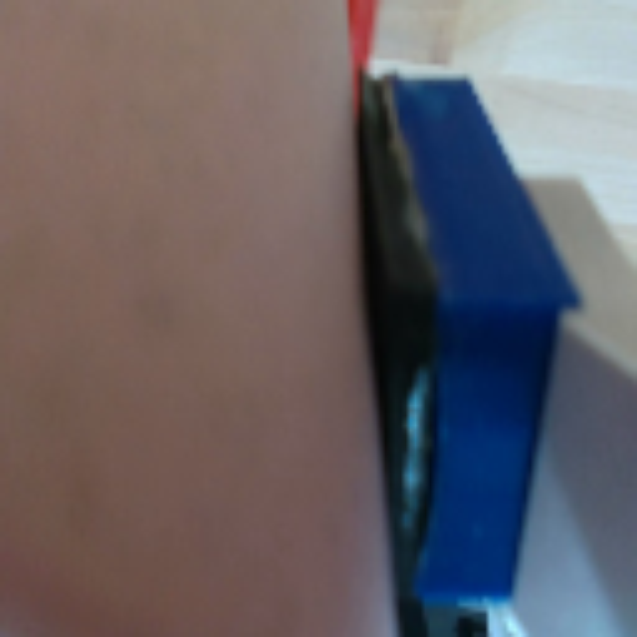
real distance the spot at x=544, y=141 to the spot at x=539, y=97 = 2.4 cm
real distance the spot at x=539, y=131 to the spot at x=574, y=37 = 4.7 cm
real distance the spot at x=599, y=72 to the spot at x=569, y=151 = 4.1 cm
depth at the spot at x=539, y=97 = 38.2 cm
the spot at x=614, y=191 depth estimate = 41.5 cm
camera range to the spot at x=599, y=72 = 37.4 cm
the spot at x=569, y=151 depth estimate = 40.0 cm
